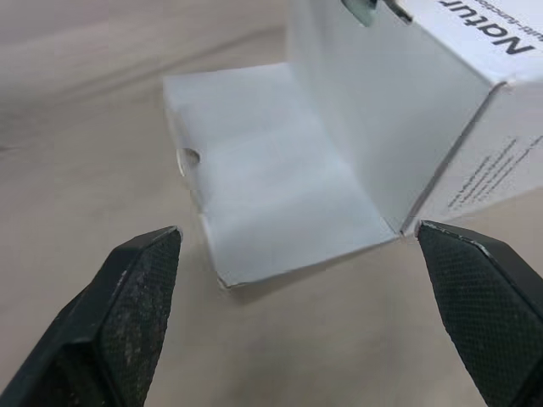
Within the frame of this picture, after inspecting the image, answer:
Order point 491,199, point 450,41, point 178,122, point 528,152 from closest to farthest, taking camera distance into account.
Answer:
point 450,41, point 528,152, point 491,199, point 178,122

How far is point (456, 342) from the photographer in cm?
8.1

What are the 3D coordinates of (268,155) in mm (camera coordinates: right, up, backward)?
(-2, 28, -185)

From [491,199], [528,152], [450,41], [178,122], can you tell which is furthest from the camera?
[178,122]

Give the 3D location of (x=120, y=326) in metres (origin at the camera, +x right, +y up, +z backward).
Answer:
(-0.028, -0.022, -0.061)

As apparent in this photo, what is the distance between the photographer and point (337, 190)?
17.3 centimetres

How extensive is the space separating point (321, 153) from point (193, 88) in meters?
0.10

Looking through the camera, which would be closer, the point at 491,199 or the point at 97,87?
the point at 491,199

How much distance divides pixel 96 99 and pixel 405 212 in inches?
7.77

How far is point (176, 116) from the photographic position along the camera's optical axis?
0.20 metres

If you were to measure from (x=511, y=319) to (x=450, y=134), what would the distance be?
0.221 feet

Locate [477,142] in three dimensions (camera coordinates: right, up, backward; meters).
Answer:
(0.069, 0.021, -0.110)

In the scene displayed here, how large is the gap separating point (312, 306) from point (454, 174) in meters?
0.07

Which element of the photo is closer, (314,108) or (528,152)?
(528,152)

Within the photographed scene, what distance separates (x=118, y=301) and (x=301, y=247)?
10.2 centimetres

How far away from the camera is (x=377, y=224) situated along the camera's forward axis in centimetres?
16.1

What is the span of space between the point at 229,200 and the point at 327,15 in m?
0.10

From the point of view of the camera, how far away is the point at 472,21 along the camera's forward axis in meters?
0.11

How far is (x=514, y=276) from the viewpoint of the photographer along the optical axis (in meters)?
0.06

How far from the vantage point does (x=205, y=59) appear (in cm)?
23.7

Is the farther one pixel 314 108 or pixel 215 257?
pixel 314 108

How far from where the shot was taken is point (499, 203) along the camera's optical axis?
16.7 cm

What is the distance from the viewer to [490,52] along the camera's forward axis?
0.10 m
